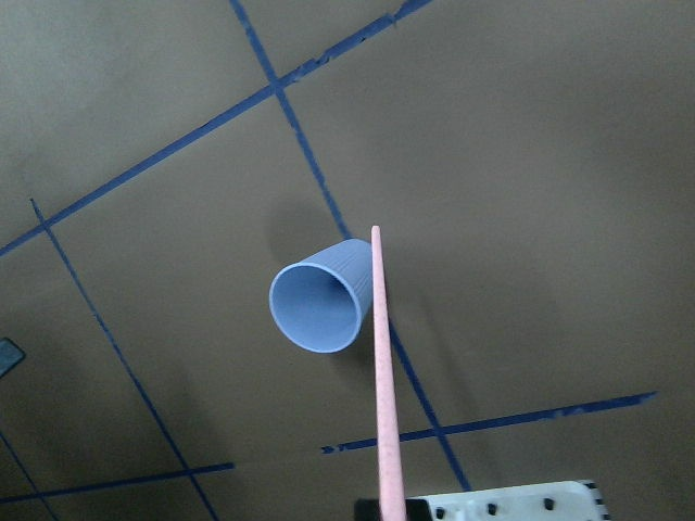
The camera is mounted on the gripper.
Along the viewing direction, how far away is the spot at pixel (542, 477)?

Roughly 51.5 cm.

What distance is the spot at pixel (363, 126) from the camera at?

Roughly 46.3 cm.

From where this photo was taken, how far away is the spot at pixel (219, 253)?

Roughly 57.4 cm.

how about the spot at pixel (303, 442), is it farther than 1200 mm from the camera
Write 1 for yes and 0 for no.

0

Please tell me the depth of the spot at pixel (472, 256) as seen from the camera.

Roughly 46.6 cm.

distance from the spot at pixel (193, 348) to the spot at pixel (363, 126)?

Roughly 36.4 cm.

